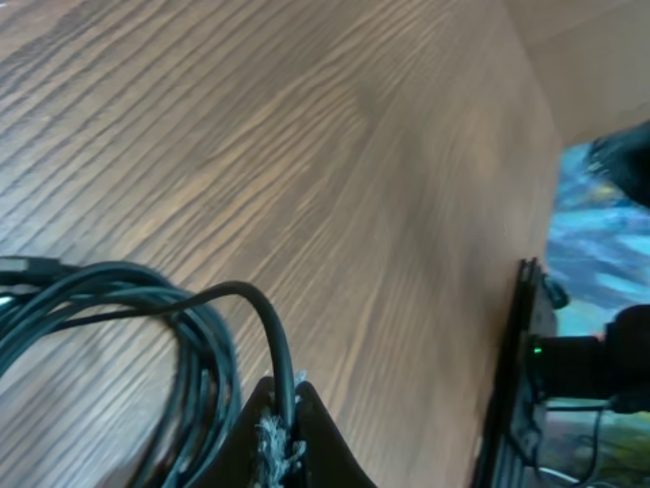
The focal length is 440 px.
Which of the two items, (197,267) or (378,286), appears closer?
(197,267)

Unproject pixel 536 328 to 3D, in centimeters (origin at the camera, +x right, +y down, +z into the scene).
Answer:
(23.9, 9.6, 51.6)

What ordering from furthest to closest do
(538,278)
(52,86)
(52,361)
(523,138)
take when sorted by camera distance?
(523,138)
(538,278)
(52,86)
(52,361)

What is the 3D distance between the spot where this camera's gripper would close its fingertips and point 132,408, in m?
0.144

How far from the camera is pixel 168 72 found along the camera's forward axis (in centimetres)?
25.3

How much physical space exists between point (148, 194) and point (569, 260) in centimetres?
109.2

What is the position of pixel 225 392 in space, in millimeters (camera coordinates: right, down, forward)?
(-53, 79, 231)

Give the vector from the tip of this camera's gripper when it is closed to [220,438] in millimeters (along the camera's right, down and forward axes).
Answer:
(-47, 68, 131)

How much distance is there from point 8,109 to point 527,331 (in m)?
0.505

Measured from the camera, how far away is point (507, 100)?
0.683m

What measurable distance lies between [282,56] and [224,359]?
0.743 ft

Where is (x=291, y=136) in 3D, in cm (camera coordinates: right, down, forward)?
(-2.5, -7.9, 32.1)

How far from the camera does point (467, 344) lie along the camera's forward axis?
0.450 m

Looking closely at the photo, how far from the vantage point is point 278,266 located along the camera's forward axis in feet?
0.942

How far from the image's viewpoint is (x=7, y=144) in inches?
7.22

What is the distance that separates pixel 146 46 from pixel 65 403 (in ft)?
0.635

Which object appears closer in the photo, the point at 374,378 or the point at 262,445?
the point at 262,445

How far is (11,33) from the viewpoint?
0.633 feet

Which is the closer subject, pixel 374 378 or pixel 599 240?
pixel 374 378

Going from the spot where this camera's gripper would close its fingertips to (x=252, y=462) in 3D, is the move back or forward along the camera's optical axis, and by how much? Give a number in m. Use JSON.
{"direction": "back", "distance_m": 0.035}

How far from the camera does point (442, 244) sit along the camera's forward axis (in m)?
0.453

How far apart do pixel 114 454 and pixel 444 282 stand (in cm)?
33.2

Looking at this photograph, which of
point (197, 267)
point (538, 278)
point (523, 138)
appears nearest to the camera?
point (197, 267)

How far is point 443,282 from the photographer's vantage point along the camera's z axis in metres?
0.441

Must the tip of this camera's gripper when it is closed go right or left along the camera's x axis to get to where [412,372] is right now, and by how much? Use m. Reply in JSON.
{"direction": "right", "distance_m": 0.081}

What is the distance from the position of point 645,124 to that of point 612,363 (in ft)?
0.760

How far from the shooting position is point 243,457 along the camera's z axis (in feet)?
0.198
